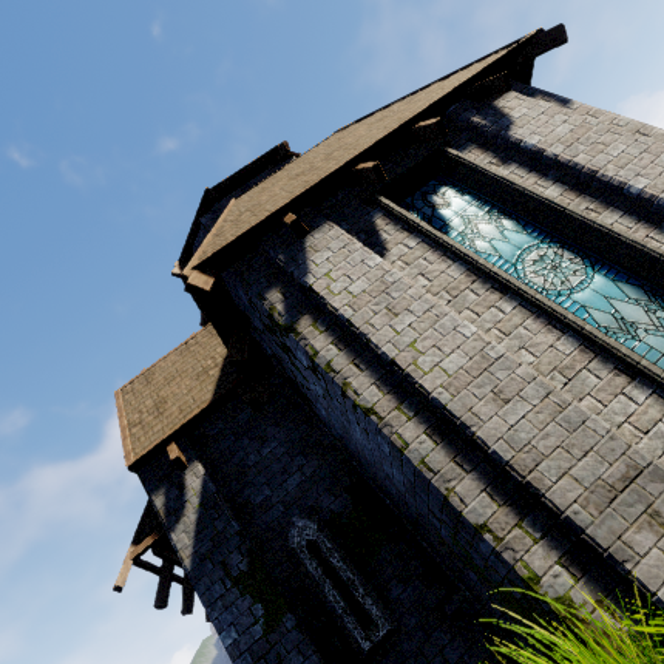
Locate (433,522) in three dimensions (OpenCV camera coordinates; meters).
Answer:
(1.14, 2.20, 6.27)

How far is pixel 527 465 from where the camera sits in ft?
16.2

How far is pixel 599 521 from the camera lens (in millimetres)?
4644

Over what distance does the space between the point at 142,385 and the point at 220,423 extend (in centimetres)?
309

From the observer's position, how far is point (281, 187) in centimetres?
840

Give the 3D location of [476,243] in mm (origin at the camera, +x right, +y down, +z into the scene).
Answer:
(1930, -1233, 6915)

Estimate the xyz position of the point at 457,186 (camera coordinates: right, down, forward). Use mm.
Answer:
(1872, -2225, 7551)

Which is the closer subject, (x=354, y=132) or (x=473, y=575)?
(x=473, y=575)

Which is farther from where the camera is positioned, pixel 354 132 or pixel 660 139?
pixel 354 132

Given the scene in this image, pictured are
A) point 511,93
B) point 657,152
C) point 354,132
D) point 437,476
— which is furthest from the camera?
point 354,132

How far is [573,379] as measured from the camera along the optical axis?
5.55 metres

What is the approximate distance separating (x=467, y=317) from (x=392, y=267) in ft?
3.54

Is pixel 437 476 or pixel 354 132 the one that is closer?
pixel 437 476

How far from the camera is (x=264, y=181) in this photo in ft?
33.8

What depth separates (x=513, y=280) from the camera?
6.16 m

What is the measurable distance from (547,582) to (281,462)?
476 cm

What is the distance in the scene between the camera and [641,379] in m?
5.47

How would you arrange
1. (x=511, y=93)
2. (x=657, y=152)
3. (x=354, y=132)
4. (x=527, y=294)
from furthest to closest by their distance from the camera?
(x=354, y=132), (x=511, y=93), (x=657, y=152), (x=527, y=294)

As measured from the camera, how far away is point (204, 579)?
757cm

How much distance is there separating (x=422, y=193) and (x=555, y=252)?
204 cm

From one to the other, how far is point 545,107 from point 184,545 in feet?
28.6

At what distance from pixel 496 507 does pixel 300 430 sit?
4388 mm

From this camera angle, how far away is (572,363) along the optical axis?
18.5 feet
